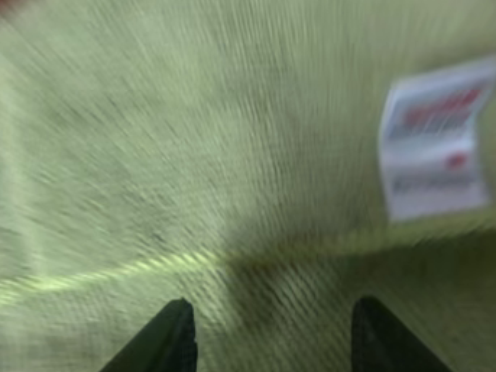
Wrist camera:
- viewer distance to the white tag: 4.9 inches.
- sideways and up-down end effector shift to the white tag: Right 1.8 inches / up 1.0 inches.
